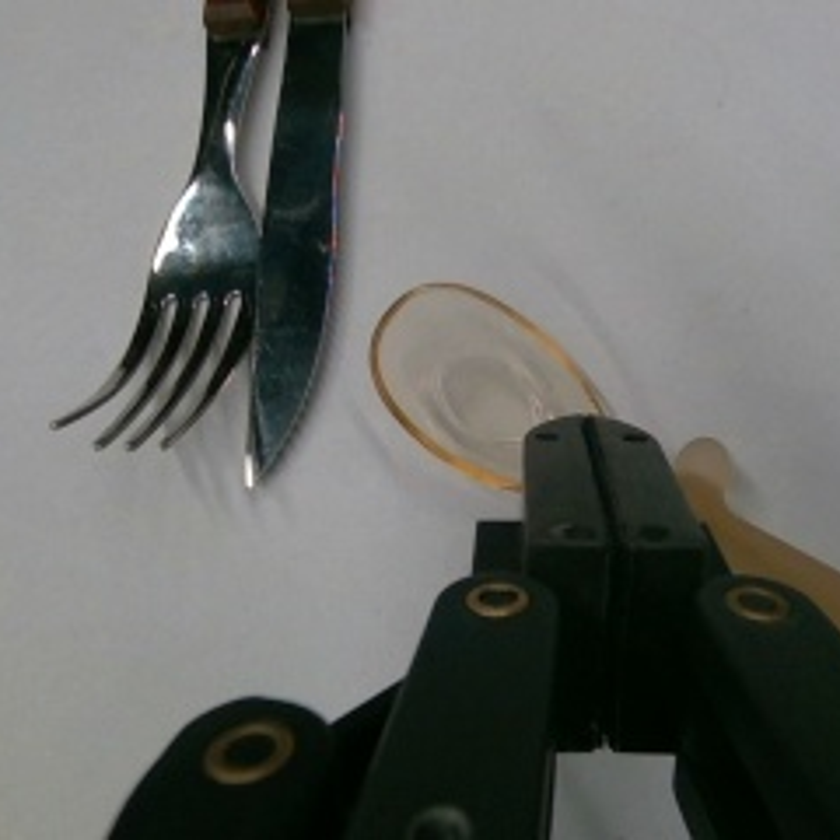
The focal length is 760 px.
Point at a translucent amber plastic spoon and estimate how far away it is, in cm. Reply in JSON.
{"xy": [474, 383], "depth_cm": 13.3}
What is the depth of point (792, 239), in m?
0.139
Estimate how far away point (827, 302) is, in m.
0.133
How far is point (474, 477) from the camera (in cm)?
12.7
